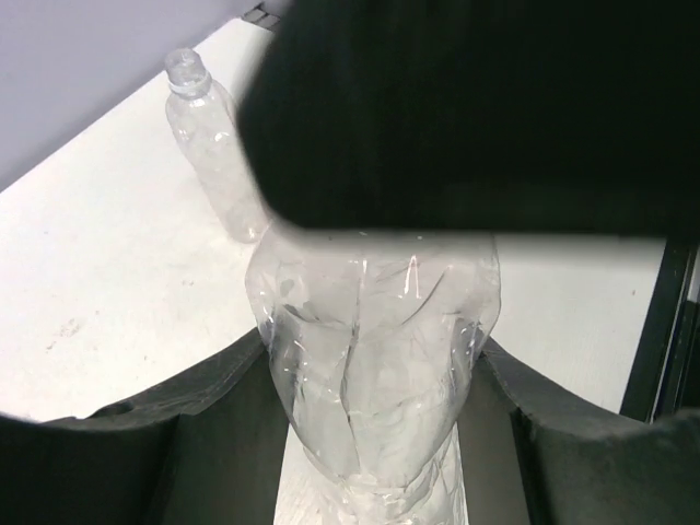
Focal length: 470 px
depth of pixel [399, 436] (centimetres) ... 10.1
pixel [331, 333]/pixel [186, 464] farther from lens ... pixel [331, 333]
nearer the camera, pixel [510, 349] or pixel [369, 278] ... pixel [369, 278]
pixel [238, 416] depth (from camera) (centimetres) ... 9.3
estimated 3D distance, pixel [238, 416] to pixel [510, 349] (centimetres) ... 39.8
depth to pixel [42, 210] (centimetres) ... 56.5
